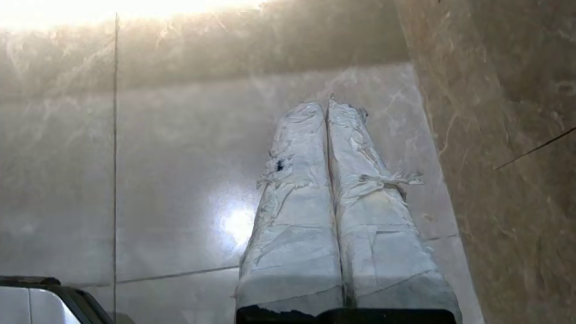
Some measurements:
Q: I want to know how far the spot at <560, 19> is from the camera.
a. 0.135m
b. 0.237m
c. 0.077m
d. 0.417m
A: d. 0.417m
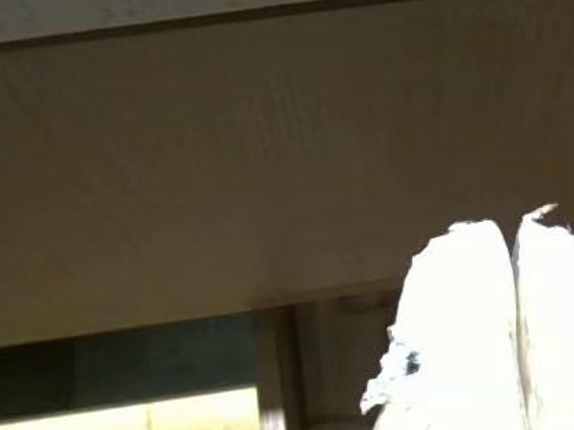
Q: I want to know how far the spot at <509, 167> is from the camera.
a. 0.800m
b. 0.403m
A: b. 0.403m
